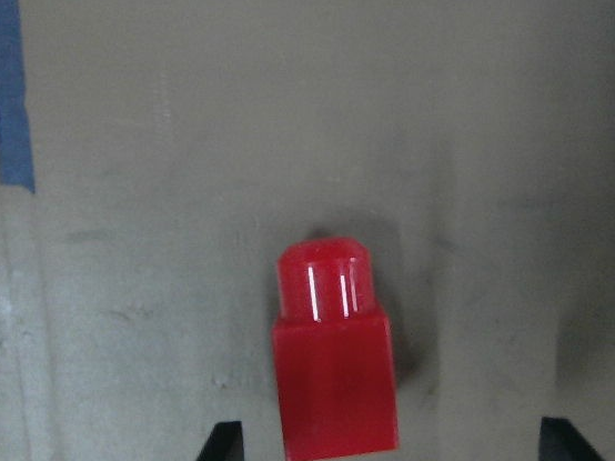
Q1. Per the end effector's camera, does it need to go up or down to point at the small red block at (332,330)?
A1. up

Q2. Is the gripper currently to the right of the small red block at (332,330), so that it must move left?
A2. yes

